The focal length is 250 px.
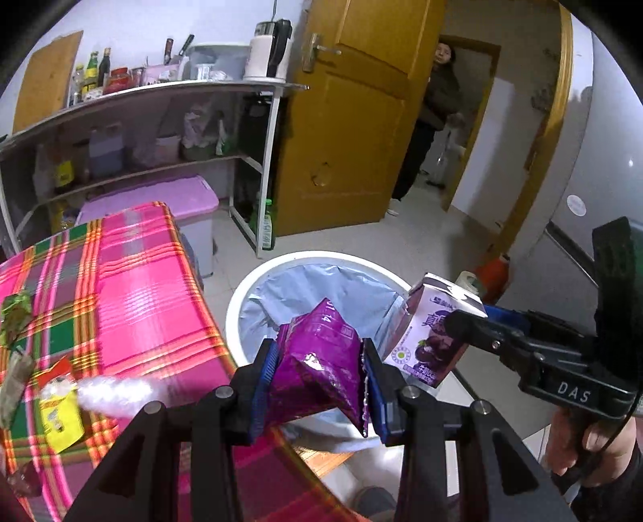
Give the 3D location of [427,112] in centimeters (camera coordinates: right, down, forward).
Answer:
(68.0, -105.4, 117.1)

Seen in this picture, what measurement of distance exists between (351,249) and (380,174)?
512mm

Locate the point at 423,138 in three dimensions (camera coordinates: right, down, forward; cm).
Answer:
(70.6, -96.0, 135.9)

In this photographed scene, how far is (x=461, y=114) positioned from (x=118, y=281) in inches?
156.90

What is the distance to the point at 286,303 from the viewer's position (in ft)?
1.113

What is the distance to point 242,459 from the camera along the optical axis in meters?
0.116

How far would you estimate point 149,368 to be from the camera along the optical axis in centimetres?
14.3

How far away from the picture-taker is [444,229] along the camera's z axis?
1.859 meters

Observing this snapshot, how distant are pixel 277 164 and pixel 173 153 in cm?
46.6

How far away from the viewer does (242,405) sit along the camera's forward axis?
0.237 feet

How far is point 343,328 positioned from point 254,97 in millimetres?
1237

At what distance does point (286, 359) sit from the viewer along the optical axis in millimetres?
94

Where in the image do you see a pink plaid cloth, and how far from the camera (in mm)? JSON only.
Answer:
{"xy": [133, 297], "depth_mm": 183}

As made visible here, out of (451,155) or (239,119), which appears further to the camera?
(451,155)

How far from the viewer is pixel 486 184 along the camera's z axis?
72.17 inches

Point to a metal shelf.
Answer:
(161, 96)

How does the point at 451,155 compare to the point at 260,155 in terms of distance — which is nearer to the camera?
the point at 260,155

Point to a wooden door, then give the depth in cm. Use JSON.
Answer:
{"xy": [350, 121], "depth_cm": 97.3}

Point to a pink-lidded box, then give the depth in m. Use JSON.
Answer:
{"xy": [189, 194], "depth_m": 0.743}

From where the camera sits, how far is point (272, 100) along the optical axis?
64.2 centimetres

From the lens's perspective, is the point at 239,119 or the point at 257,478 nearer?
the point at 257,478

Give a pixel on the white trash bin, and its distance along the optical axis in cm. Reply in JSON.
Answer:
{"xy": [241, 297], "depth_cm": 25.0}

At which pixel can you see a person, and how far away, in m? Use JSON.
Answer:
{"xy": [438, 109], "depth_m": 1.134}
